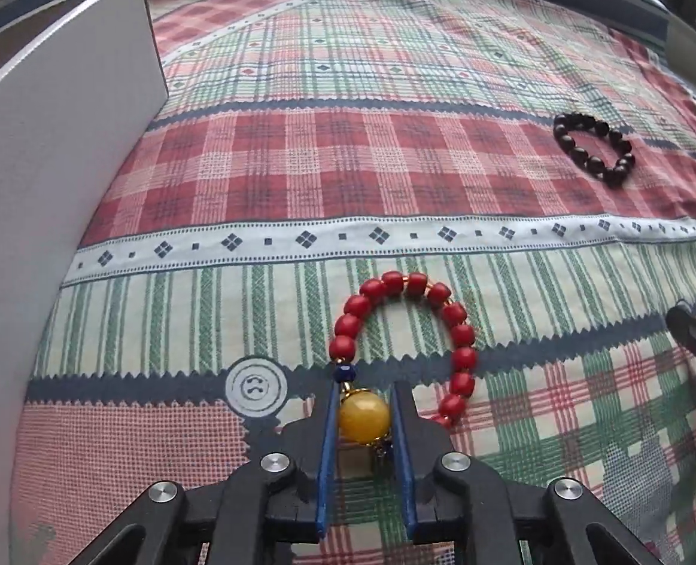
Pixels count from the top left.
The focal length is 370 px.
Q: Find the depth of the surface at (452, 397).
A: It's 130 mm away.
Q: Depth check: which is nearer the camera, the patchwork bedspread at (424, 81) or the surface at (483, 175)?
A: The surface at (483, 175) is nearer.
